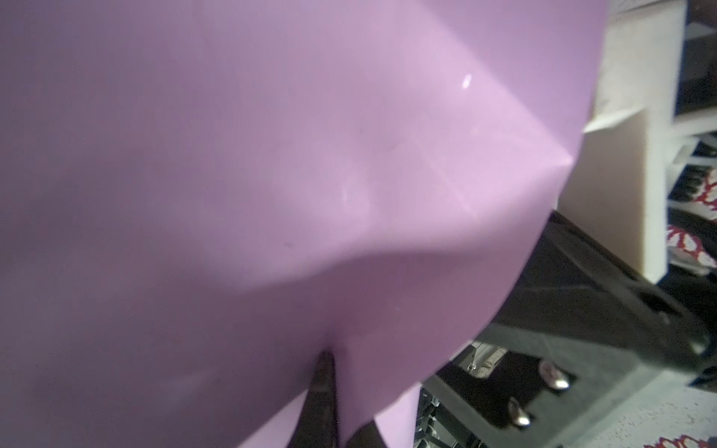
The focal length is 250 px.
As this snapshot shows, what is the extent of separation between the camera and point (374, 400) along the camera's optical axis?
8.8cm

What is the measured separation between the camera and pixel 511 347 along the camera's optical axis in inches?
3.00

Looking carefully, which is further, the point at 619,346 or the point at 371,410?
the point at 371,410

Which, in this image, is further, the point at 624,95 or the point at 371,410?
the point at 371,410

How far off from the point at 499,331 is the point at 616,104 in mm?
65

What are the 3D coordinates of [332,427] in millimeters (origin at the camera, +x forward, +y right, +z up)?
(66, -1, -51)

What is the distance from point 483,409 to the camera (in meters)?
0.09

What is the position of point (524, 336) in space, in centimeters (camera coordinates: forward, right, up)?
(7.3, 5.5, -3.1)

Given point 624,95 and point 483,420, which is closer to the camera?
point 624,95

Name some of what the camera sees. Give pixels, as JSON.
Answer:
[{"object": "paper", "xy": [271, 175]}]

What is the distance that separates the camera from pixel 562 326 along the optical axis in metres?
0.07

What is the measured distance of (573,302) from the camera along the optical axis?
0.07 m

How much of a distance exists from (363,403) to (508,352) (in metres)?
0.06

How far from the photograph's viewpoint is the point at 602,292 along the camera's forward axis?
0.247 ft

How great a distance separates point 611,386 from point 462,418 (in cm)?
4.8

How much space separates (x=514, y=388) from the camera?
0.09 metres

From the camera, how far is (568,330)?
6.9 cm
